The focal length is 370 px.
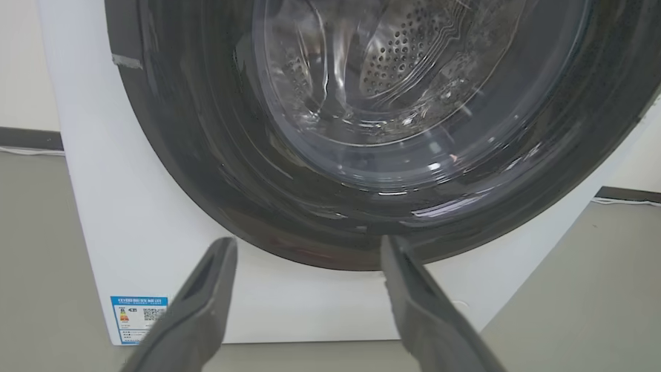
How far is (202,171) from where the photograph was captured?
12.71 inches

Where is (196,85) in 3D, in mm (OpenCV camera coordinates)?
(-105, -78, 279)

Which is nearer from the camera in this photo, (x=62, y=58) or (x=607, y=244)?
(x=62, y=58)

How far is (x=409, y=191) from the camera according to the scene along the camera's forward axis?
417 mm

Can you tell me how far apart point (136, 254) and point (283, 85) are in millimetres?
259

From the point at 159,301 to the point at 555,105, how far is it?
526 mm

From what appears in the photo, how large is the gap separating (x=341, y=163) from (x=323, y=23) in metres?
0.14

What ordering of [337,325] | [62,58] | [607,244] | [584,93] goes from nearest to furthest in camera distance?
[62,58] < [584,93] < [337,325] < [607,244]

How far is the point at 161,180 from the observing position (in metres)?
0.34

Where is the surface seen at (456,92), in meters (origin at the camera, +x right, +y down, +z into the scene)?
(0.138, -0.103, 0.406)

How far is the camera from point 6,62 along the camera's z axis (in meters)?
0.80

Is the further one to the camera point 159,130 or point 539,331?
point 539,331

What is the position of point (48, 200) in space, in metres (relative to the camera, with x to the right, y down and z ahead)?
(-0.605, 0.032, 0.734)

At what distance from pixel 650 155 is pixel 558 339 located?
73.7 centimetres

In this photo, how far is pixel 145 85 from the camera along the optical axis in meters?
0.26

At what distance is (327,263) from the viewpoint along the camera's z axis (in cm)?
44.2

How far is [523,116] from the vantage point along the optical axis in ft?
1.29

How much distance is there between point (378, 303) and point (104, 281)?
0.38 meters

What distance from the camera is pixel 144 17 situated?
23.2cm

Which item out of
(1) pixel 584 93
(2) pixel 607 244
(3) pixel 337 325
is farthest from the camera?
(2) pixel 607 244

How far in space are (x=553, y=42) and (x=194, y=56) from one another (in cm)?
33.6

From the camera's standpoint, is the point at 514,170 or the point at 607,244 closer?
the point at 514,170

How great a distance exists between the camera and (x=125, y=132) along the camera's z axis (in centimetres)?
30.7
